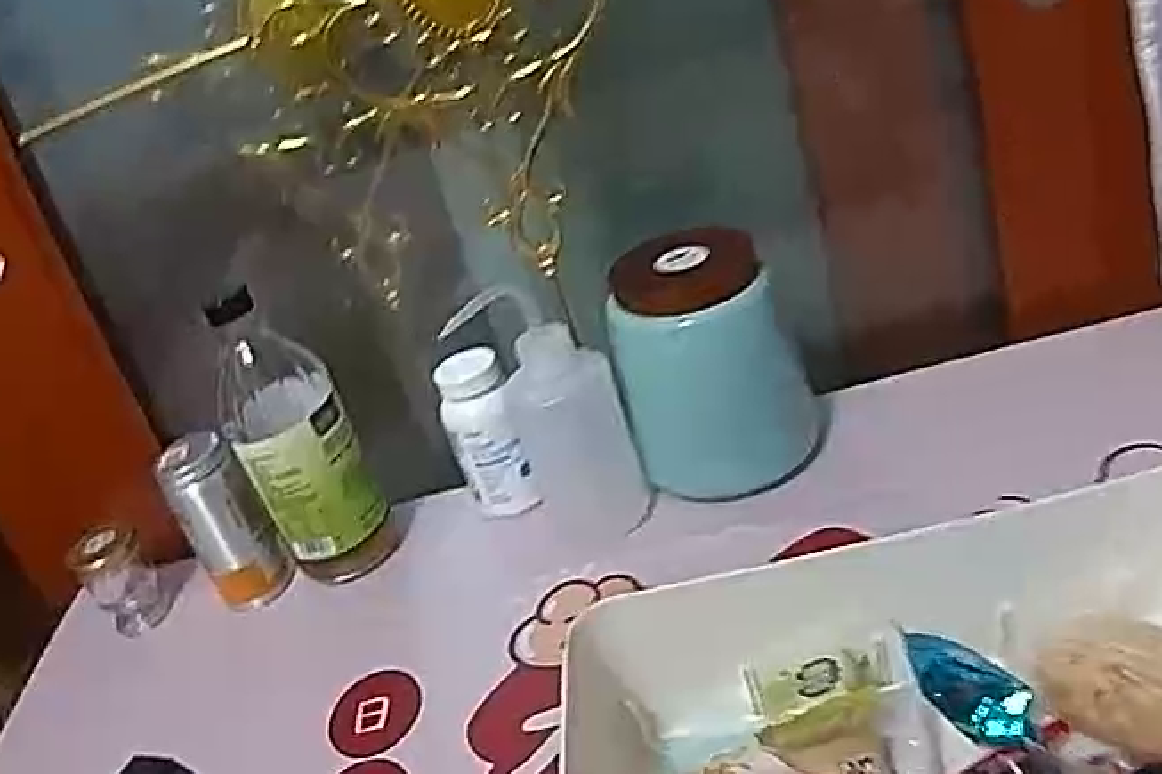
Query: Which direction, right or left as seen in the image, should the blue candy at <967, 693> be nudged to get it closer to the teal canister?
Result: left
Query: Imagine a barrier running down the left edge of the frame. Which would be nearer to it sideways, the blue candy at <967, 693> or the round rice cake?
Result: the blue candy
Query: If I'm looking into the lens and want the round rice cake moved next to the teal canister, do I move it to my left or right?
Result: right
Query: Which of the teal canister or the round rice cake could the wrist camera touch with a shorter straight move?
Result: the round rice cake
